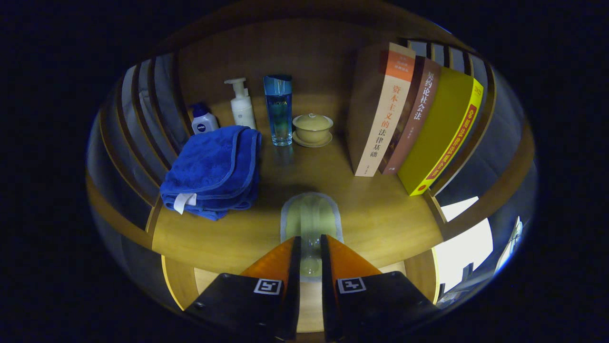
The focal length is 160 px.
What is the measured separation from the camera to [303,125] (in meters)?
0.297

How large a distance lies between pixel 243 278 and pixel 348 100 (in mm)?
395

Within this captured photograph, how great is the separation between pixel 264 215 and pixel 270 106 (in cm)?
23.0

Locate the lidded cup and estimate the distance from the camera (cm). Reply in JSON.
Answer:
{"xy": [313, 127], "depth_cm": 29.3}

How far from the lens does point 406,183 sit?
0.264 meters

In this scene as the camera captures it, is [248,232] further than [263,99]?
No

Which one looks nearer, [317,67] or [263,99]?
[317,67]

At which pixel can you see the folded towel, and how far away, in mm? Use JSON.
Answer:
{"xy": [214, 166], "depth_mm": 201}

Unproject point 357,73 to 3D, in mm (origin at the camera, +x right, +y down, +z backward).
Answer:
(97, -240, -231)

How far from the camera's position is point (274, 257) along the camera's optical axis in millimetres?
100

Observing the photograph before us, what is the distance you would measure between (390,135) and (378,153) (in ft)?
0.141

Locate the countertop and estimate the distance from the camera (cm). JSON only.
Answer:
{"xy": [370, 215], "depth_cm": 22.9}

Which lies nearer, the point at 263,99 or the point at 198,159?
the point at 198,159

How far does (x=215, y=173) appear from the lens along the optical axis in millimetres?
199

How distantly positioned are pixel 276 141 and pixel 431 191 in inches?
13.98

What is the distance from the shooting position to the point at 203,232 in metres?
0.191

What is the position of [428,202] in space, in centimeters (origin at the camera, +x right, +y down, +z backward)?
(23.6, 5.5, -23.6)

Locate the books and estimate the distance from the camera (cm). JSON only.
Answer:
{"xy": [413, 114], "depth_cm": 18.2}

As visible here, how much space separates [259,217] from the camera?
0.221 m

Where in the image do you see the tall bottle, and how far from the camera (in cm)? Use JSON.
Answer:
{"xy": [279, 111], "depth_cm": 27.9}

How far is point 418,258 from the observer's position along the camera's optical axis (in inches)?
6.79

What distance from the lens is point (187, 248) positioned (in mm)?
165
